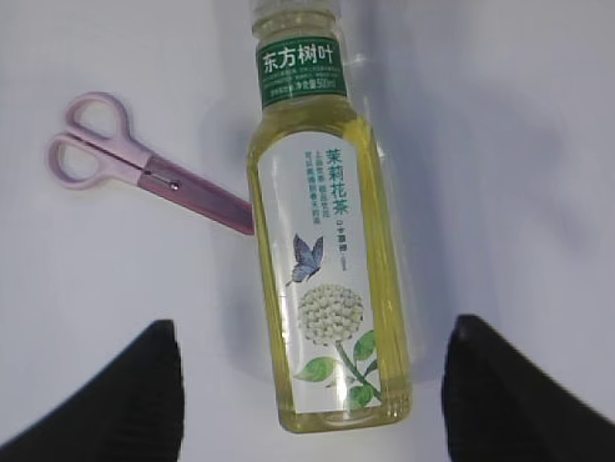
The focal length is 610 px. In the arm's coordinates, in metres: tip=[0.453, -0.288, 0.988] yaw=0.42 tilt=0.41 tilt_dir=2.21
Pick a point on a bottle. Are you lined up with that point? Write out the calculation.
Bottle: pixel (319, 216)
Where the gripper would land: (334, 258)
Offset right in the picture ~ -0.006 m
Offset up in the picture ~ 0.018 m
Picture right, in the arm's axes = (cos(yaw), sin(yaw)) = (cos(0.42), sin(0.42)) = (0.913, 0.408)
Picture up, in the arm's axes = (-sin(yaw), cos(yaw)) = (-0.408, 0.913)
Move = offset right * picture right + offset up * picture up = -0.006 * (0.913, 0.408) + 0.018 * (-0.408, 0.913) = (-0.013, 0.014) m
Goal = tip + move = (0.453, -0.288) + (-0.013, 0.014) = (0.440, -0.274) m
Length of the move = sqrt((-0.013)**2 + 0.014**2) = 0.019 m
Lined up (within 0.02 m)? 0.019 < 0.02, so yes
